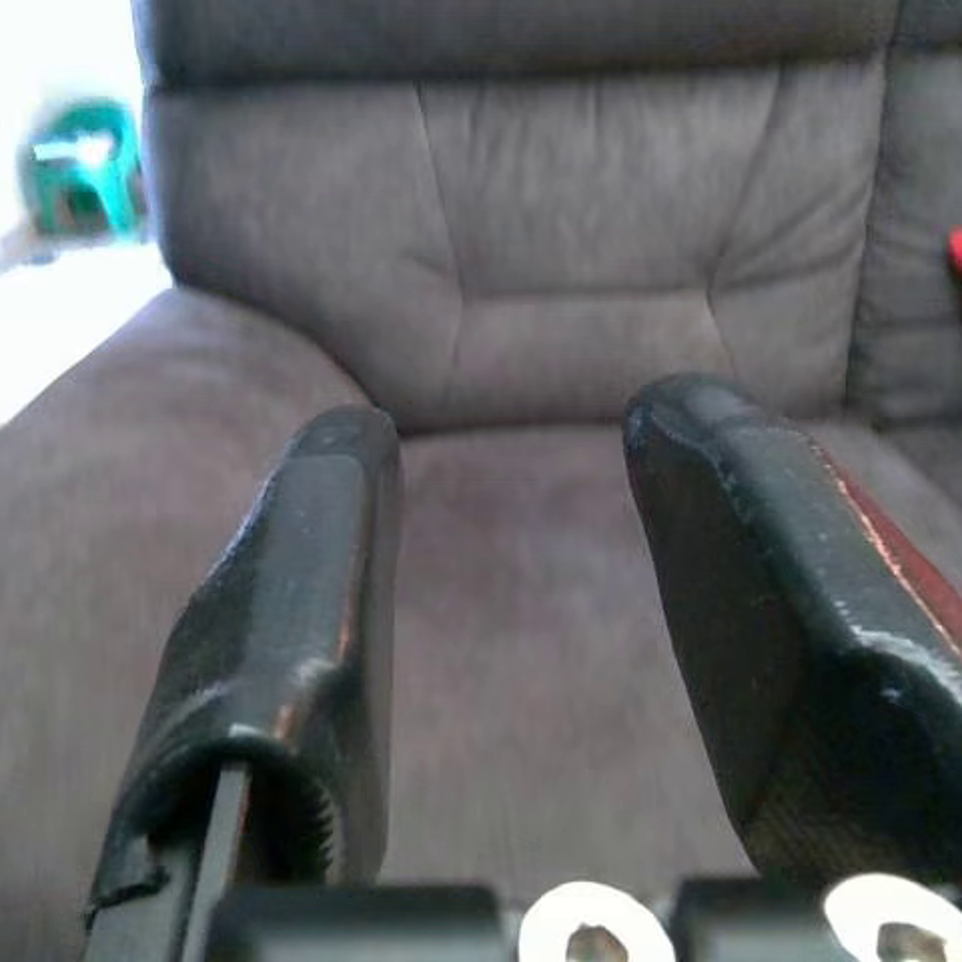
Q1. Looking at the picture, what's the actual width of the fabric located at (504, 251) (mm)?
A1. Around 304 mm, I'd say.

Q2. Let me know the length of the fabric located at (504, 251). Report lengths in mm.
A2. 660 mm.

Q3. Tell me the distance between the camera and the fabric located at (504, 251). Report lengths in mm.
A3. 743 mm from the camera.

